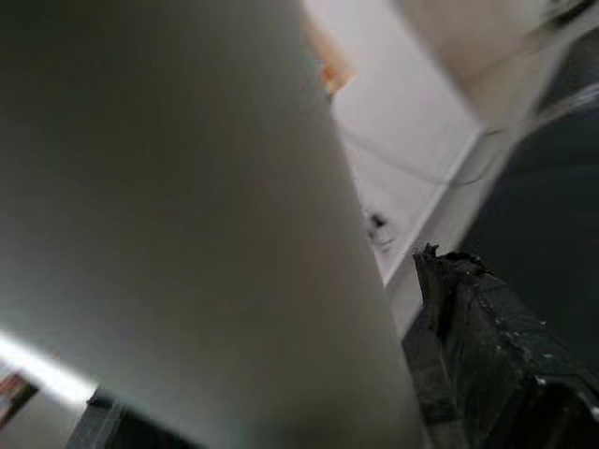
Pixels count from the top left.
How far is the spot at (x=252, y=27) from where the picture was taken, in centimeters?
3.4 cm
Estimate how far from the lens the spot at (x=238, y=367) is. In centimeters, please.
4.4 cm
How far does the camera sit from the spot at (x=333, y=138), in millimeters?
43 mm
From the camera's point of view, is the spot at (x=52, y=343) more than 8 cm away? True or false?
false
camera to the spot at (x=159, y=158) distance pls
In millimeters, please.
34 mm
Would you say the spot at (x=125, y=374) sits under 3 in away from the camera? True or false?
true
